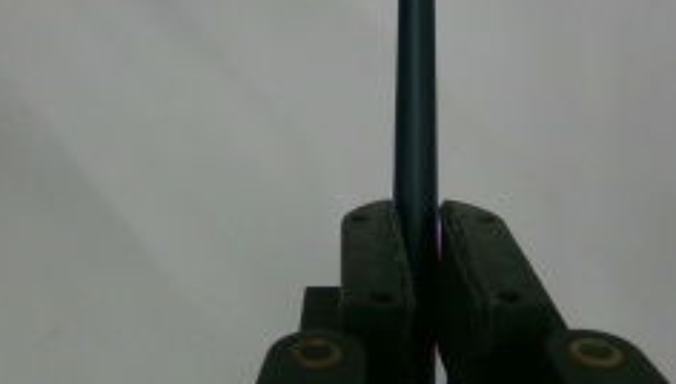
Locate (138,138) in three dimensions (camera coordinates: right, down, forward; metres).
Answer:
(-0.066, -0.017, 0.210)

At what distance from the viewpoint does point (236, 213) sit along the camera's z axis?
19.8cm

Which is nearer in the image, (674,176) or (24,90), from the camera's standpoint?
(674,176)

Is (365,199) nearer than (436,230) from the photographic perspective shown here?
No

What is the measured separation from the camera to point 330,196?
0.633 feet

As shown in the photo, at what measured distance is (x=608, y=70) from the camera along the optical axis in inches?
7.21

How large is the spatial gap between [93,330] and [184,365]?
3.3 centimetres

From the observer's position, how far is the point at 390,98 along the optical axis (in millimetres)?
195

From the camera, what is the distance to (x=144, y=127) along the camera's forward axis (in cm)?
21.1

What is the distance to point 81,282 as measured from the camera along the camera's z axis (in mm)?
204

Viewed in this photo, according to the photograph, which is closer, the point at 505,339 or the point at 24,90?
the point at 505,339

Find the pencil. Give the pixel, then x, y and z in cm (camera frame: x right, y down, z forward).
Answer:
[416, 44], at (1.1, -2.1, 9.0)

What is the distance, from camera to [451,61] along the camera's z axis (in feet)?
0.635

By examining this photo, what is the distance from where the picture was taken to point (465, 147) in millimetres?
187

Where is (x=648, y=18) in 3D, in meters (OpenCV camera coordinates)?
(0.093, -0.052, 0.184)

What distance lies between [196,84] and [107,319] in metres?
0.081

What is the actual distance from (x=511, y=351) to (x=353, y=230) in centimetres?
2.8

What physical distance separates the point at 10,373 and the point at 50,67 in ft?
0.343
